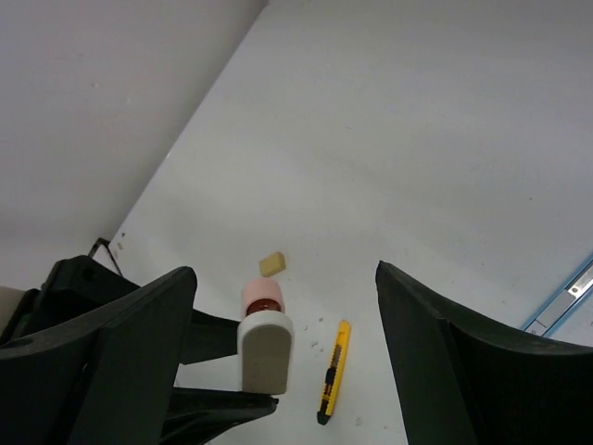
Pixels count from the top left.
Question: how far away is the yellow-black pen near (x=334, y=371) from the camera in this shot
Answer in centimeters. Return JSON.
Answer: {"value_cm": 37.0}

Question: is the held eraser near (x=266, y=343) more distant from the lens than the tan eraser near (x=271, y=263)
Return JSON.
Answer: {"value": false}

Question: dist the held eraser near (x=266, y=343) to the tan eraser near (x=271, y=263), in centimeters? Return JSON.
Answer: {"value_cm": 29.3}

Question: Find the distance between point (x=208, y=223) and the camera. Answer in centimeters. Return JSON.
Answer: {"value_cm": 59.7}

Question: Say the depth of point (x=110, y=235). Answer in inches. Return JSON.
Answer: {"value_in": 31.9}

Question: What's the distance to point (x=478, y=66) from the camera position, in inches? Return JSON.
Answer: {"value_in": 16.0}

